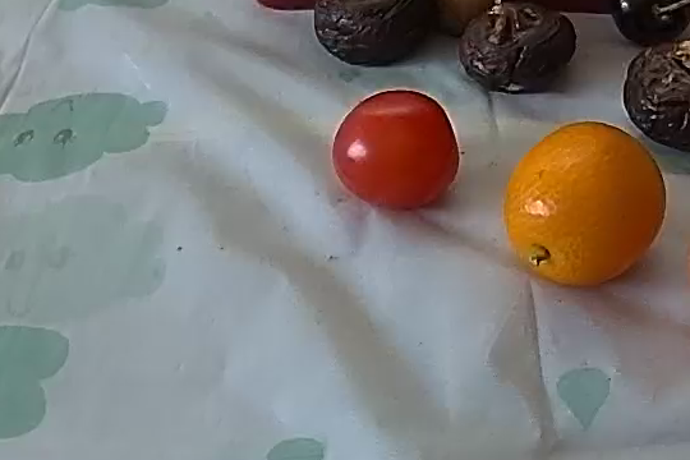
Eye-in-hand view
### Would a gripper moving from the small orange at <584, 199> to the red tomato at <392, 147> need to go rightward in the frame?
no

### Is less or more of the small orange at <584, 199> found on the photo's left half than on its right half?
less

